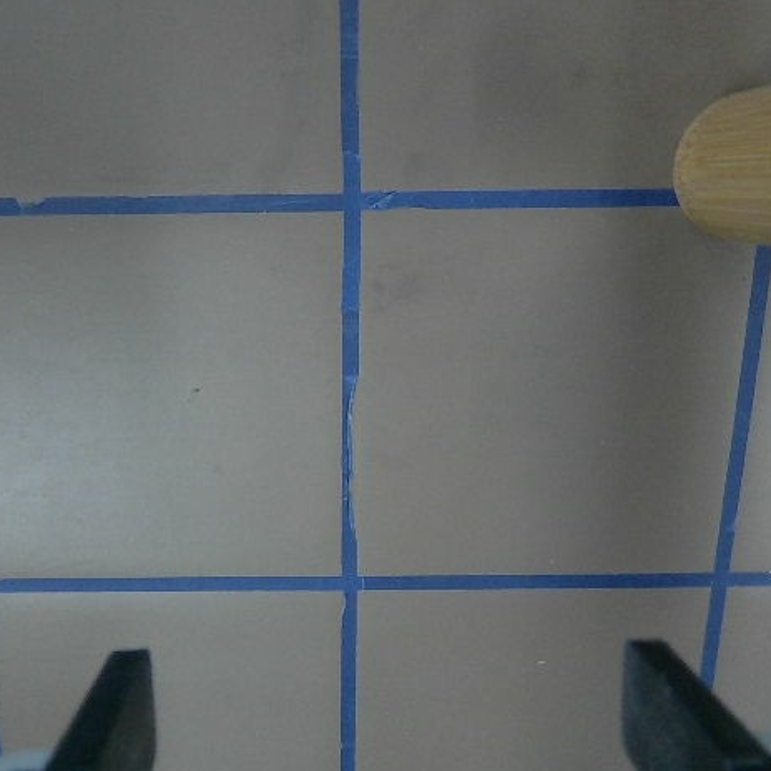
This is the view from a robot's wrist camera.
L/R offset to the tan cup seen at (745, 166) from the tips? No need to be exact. 18 centimeters right or so.
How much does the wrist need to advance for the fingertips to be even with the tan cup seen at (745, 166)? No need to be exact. 22 centimeters.
